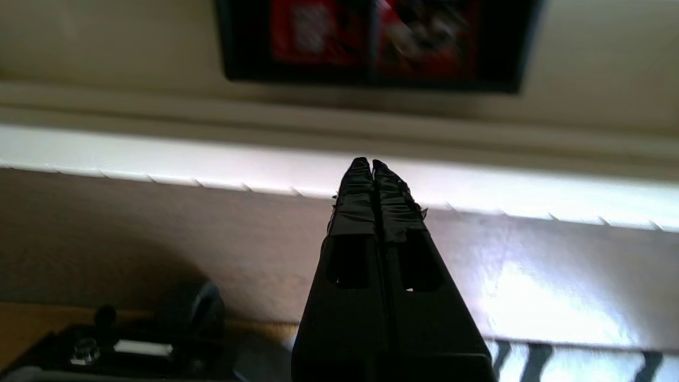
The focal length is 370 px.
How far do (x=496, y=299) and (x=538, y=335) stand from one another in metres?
0.104

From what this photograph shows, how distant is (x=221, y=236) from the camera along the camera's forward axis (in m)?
0.597

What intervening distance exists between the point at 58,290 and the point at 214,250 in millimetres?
305

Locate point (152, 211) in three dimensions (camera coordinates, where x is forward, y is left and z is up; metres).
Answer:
(0.600, 0.306, -0.033)

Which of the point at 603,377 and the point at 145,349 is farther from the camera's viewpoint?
the point at 603,377

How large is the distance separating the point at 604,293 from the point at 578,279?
0.174 feet

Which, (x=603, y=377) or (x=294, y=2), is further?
(x=603, y=377)

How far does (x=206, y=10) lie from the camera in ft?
0.772

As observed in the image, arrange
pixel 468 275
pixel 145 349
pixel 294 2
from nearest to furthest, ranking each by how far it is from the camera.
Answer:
1. pixel 294 2
2. pixel 145 349
3. pixel 468 275

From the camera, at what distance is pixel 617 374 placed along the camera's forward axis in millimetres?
642

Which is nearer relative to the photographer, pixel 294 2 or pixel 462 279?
pixel 294 2

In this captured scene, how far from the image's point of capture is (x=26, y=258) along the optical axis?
0.643 meters

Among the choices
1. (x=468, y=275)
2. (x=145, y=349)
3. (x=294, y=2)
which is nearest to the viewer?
(x=294, y=2)

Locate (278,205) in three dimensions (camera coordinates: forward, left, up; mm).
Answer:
(590, 97, -23)

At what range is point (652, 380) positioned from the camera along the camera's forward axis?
0.638 metres

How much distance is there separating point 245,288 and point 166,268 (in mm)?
140

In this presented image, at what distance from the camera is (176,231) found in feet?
1.977

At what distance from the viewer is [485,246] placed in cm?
60.3

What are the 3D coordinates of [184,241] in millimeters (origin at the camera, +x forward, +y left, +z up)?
(609, 257, -83)

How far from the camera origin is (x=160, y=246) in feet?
2.022

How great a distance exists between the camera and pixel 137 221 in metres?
0.610

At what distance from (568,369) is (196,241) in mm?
678

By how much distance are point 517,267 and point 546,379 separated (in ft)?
0.732
